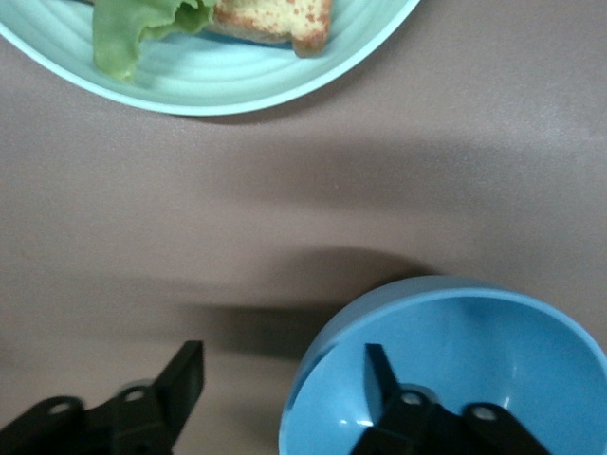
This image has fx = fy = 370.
Input: If I'm looking through this camera, how far away is the point at column 208, row 300? (Unit: cm) Round it. Don't use digits.
Output: Nineteen centimetres.
Input: Is the gap between the camera and the point at column 187, row 236 smaller than 8 centimetres?
Output: No.
Input: Tell me how far into the scene the point at column 287, row 82 sits, measured from the camera. (Unit: cm) Round it. Don't use digits.
Output: Fourteen centimetres.
